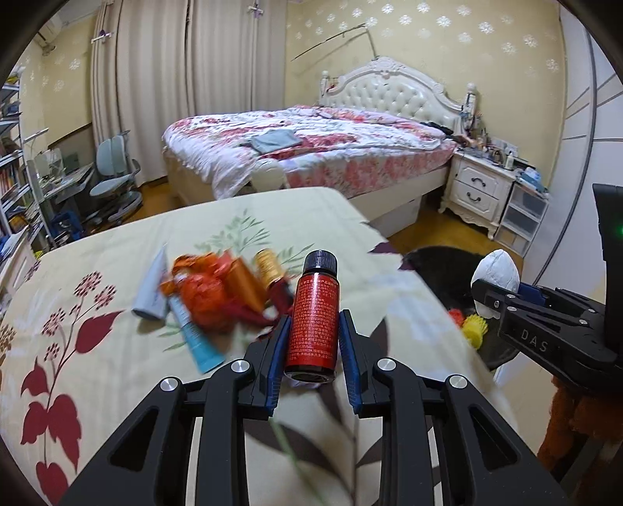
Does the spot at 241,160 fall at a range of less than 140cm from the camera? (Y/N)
Y
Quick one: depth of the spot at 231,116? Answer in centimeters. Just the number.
176.3
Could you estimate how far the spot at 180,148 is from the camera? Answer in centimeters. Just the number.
106.4
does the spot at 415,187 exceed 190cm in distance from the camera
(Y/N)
N
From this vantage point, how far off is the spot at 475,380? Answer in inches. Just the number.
6.5
